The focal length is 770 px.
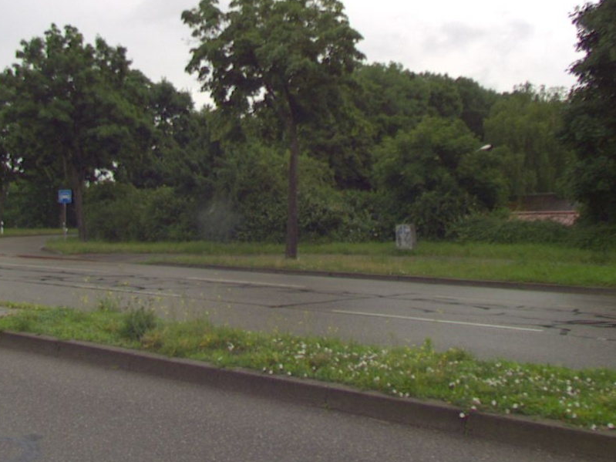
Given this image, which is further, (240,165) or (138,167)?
(138,167)

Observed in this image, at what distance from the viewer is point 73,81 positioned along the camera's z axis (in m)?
37.7

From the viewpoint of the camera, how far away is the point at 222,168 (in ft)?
113

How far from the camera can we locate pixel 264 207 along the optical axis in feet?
105

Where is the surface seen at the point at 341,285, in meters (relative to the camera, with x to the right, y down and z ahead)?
(0.68, 1.13, 16.83)

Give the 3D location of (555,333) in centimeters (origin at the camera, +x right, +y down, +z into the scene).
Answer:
(282, 114, 947)

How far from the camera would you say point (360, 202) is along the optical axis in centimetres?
3207

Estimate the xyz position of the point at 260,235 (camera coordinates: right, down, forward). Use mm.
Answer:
(-2039, 168, 32027)

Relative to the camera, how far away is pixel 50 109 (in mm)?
37473

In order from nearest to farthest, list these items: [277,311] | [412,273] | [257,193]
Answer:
[277,311] < [412,273] < [257,193]

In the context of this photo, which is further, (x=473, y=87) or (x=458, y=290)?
(x=473, y=87)

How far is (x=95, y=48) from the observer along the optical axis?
1712 inches

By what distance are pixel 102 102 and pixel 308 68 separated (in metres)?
21.4

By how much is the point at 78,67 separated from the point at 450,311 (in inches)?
1235

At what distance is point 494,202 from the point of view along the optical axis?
29819 millimetres

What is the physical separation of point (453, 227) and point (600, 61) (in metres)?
7.39

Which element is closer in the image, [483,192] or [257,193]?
[483,192]

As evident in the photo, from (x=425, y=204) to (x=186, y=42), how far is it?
10722mm

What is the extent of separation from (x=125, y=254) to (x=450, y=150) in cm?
1469

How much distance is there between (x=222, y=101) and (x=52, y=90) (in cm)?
1872

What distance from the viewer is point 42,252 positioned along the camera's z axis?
129ft

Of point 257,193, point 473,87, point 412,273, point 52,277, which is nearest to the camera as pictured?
point 52,277

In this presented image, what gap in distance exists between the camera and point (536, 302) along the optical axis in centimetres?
1384
